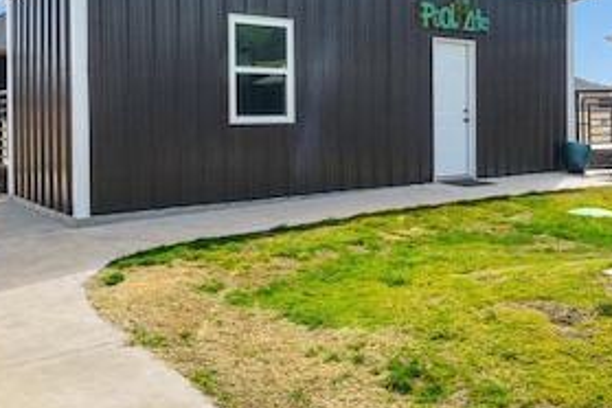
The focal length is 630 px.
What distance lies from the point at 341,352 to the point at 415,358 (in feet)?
1.16

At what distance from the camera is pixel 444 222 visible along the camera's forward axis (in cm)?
692

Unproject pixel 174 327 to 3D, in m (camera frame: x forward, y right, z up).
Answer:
(3.58, -0.76, -0.69)

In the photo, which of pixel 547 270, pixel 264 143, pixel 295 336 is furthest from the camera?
pixel 264 143

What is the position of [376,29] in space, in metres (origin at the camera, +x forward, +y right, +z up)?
(8.91, 0.96, 2.50)

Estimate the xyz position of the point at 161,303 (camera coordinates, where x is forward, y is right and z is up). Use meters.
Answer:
(4.00, -0.94, -0.62)

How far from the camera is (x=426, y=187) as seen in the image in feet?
31.2

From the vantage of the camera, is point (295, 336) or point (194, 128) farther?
point (194, 128)

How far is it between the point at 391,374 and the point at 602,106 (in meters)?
14.3

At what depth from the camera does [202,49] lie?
7.15 m

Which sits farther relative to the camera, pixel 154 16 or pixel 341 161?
pixel 341 161

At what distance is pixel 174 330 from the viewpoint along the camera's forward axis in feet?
11.7

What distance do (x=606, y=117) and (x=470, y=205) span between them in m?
12.6

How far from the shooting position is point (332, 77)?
333 inches

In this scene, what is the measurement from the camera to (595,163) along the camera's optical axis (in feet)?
44.1

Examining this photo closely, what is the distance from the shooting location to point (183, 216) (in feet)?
23.4

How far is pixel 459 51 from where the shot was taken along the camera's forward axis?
10187mm

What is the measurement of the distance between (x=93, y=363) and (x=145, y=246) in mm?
2515

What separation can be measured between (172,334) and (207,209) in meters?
4.00

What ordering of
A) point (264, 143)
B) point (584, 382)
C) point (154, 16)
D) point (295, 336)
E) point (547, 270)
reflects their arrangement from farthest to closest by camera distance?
point (264, 143), point (154, 16), point (547, 270), point (295, 336), point (584, 382)

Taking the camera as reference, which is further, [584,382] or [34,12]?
[34,12]

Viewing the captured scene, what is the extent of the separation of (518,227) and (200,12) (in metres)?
4.14

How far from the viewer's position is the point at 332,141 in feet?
28.2
